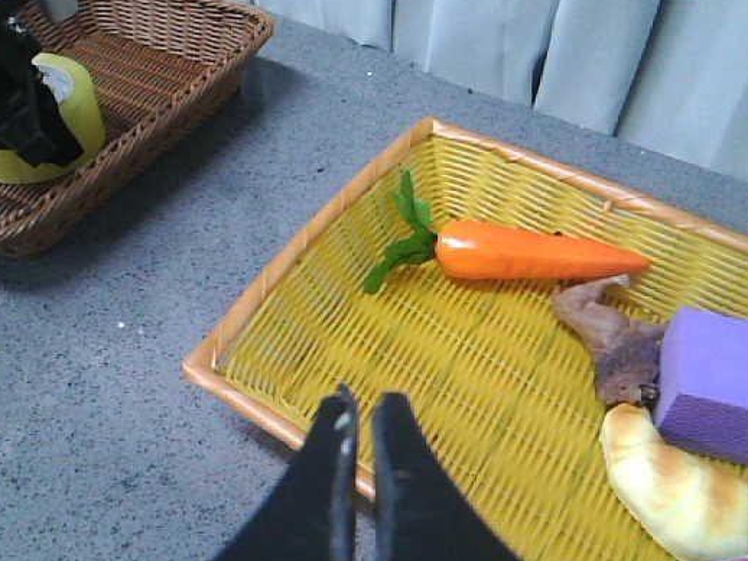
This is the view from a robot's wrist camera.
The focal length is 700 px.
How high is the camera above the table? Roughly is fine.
about 38 cm
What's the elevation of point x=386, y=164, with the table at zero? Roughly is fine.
about 7 cm
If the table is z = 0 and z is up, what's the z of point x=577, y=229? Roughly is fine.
about 4 cm
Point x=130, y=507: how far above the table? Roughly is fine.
about 0 cm
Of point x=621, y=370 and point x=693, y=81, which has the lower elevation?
point x=621, y=370
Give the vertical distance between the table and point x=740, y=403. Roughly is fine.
about 7 cm
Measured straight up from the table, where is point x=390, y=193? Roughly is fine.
about 5 cm
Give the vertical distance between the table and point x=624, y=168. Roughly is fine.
about 0 cm
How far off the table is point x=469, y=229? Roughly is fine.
about 5 cm
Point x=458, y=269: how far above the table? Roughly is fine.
about 3 cm
